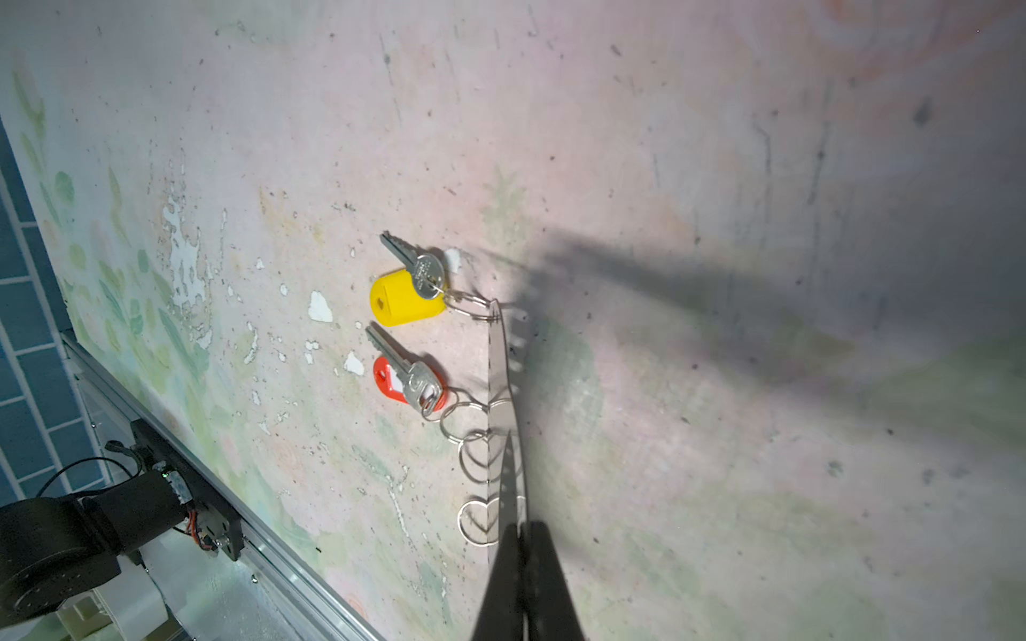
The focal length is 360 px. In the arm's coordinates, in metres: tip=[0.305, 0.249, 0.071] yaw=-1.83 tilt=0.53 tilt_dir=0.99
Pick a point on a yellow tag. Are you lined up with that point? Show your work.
Yellow tag: at (397, 303)
Going straight down, the gripper lands at: (588, 429)
Offset right in the image ≈ -0.094 m
Offset up in the image ≈ 0.038 m
Image right, in the arm's axes = (cos(yaw), sin(yaw)) = (cos(-1.83), sin(-1.83)) = (-0.256, -0.967)
Image up, in the arm's axes = (-sin(yaw), cos(yaw)) = (0.967, -0.256)
Move = offset right × image right + offset up × image up = -0.094 × (-0.256, -0.967) + 0.038 × (0.967, -0.256) = (0.061, 0.081) m
Target = tip + move = (0.305, 0.249) + (0.061, 0.081) = (0.366, 0.330) m
Distance to move = √(0.061² + 0.081²) = 0.101 m
Lined up (within 0.02 m)? 0.101 ≥ 0.02, so no
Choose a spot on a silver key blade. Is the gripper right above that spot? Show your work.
Silver key blade: at (404, 252)
Going straight down, the gripper lands at: (588, 429)
Offset right in the image ≈ -0.087 m
Offset up in the image ≈ 0.061 m
Image right, in the arm's axes = (cos(yaw), sin(yaw)) = (cos(-1.83), sin(-1.83)) = (-0.256, -0.967)
Image up, in the arm's axes = (-sin(yaw), cos(yaw)) = (0.967, -0.256)
Move = offset right × image right + offset up × image up = -0.087 × (-0.256, -0.967) + 0.061 × (0.967, -0.256) = (0.081, 0.069) m
Target = tip + move = (0.305, 0.249) + (0.081, 0.069) = (0.386, 0.318) m
Distance to move = √(0.081² + 0.069²) = 0.106 m
Lined up (within 0.02 m)? 0.106 ≥ 0.02, so no
